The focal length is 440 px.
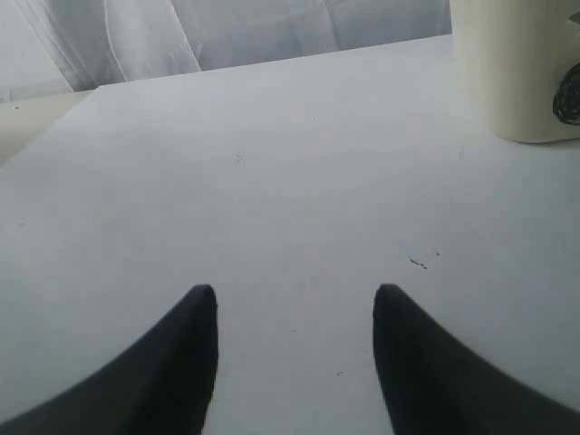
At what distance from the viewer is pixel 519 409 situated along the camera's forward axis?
0.212ft

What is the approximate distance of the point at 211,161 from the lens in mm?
515

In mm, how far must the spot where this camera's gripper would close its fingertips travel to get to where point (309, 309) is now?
192

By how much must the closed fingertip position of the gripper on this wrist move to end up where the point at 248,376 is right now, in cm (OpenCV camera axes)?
(-2.6, 7.8, 15.4)

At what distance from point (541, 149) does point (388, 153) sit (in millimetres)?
132

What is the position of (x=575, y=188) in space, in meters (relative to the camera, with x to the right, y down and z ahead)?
(0.220, -0.007, 0.345)

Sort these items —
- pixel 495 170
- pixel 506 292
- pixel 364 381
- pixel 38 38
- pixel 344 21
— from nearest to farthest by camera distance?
1. pixel 364 381
2. pixel 506 292
3. pixel 495 170
4. pixel 344 21
5. pixel 38 38

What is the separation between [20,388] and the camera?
304 mm

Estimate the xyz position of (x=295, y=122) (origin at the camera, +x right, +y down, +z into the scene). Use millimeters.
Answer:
(9, -92, 551)

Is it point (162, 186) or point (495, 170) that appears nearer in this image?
point (495, 170)

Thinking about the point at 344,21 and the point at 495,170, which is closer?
the point at 495,170

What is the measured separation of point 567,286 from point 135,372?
0.926 ft

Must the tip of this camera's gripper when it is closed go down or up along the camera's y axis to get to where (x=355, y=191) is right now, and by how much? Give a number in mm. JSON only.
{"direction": "up", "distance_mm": 37}

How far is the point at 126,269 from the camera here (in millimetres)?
384

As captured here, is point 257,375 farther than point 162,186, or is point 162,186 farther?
point 162,186

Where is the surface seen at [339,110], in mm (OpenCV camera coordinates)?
(62, -107, 550)

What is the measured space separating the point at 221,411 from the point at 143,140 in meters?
0.434

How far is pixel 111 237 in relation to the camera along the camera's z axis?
429mm

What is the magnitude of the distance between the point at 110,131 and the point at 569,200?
0.585m

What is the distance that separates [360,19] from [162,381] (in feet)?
2.401

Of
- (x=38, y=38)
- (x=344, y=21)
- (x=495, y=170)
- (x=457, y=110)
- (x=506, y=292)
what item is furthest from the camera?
(x=38, y=38)

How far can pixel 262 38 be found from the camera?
2.536 feet

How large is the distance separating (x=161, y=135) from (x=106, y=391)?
0.571 meters

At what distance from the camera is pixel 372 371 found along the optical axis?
25.9 cm

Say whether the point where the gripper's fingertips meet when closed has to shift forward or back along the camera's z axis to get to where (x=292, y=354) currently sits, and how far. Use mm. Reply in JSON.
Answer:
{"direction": "forward", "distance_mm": 160}

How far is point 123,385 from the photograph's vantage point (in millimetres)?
73

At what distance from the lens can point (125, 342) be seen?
0.319 m
